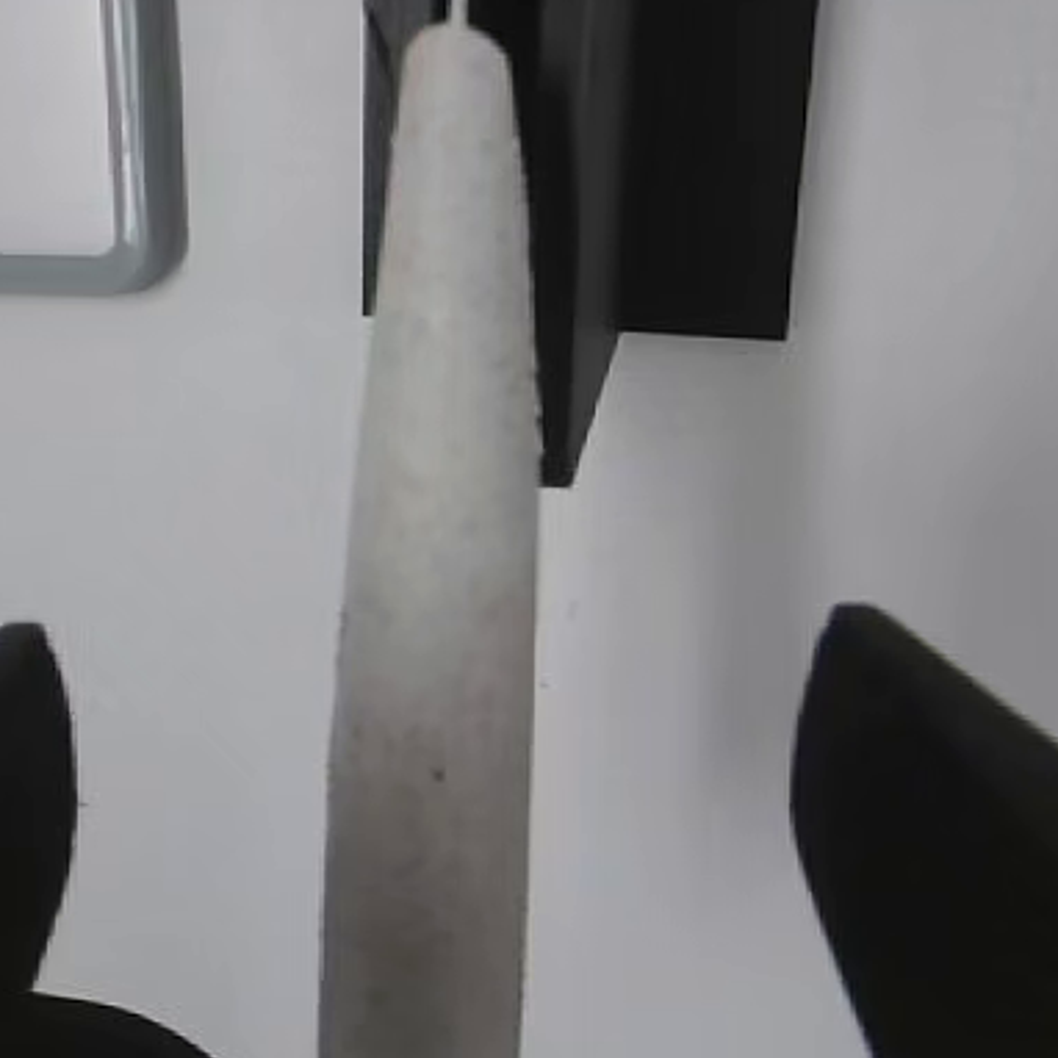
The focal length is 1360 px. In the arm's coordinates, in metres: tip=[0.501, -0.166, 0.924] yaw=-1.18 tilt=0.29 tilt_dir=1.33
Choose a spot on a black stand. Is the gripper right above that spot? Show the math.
Black stand: pixel (668, 78)
Spot straight below the gripper: (438, 727)
Gap right in the picture ≈ 0.010 m
Gap up in the picture ≈ 0.056 m
Picture right, in the arm's axes = (cos(yaw), sin(yaw)) = (cos(-1.18), sin(-1.18)) = (0.381, -0.925)
Picture up, in the arm's axes = (-sin(yaw), cos(yaw)) = (0.925, 0.381)
Move = gap right × picture right + gap up × picture up = 0.010 × (0.381, -0.925) + 0.056 × (0.925, 0.381) = (0.056, 0.012) m
New position = tip + move = (0.501, -0.166) + (0.056, 0.012) = (0.557, -0.154) m
Length of the move = √(0.056² + 0.012²) = 0.057 m
Lined up (within 0.02 m)? 0.057 ≥ 0.02, so no
